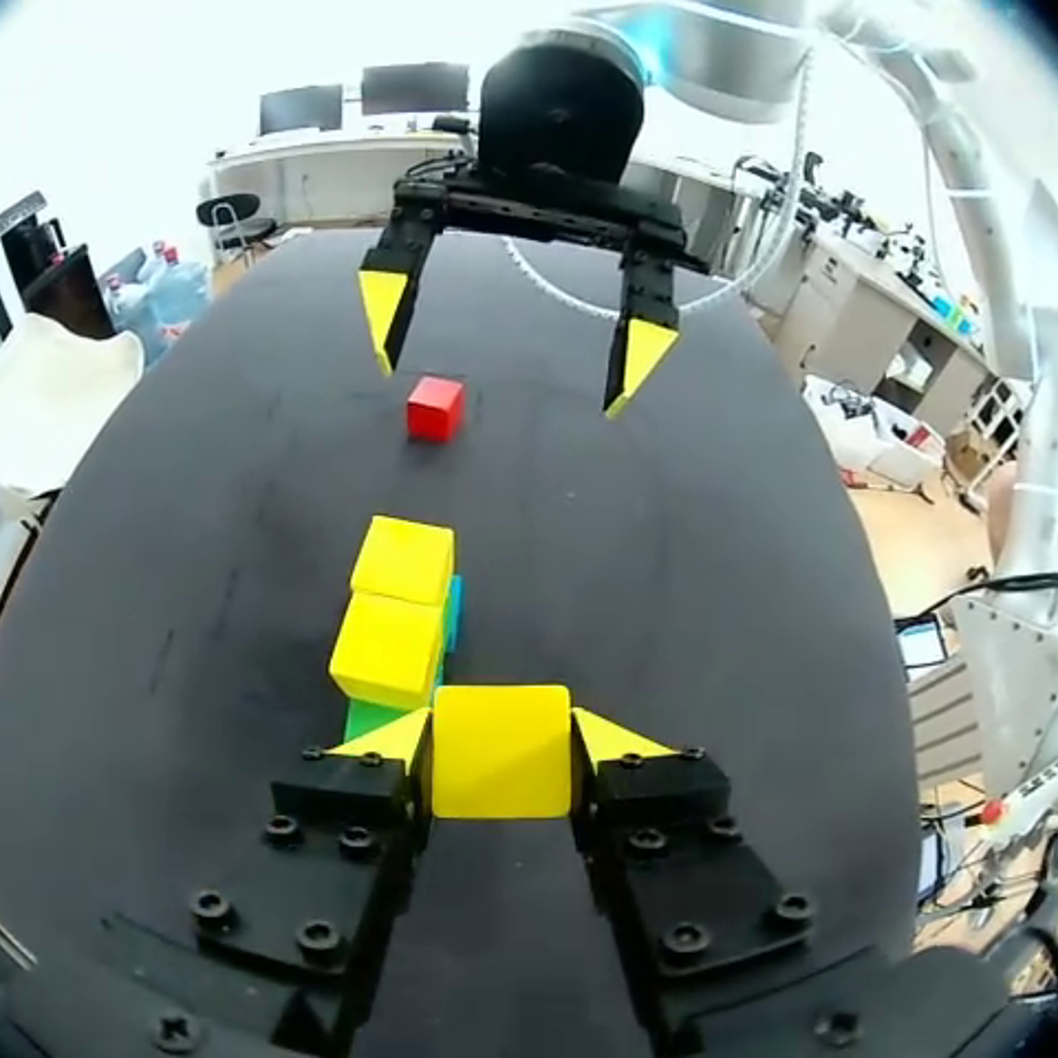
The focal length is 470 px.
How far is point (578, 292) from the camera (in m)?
0.48
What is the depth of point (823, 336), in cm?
140.9
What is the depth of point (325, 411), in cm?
32.7
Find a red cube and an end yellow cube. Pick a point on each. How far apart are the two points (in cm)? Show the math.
Red cube: pixel (437, 402), depth ≈ 29.5 cm
End yellow cube: pixel (406, 556), depth ≈ 16.2 cm
Difference in the image plane ≈ 9.7 cm
Depth difference = 29.5 - 16.2 = 13.3 cm
Distance = √(difference in the image plane² + depth difference²) = √(9.7² + 13.3²) = 16.5 cm
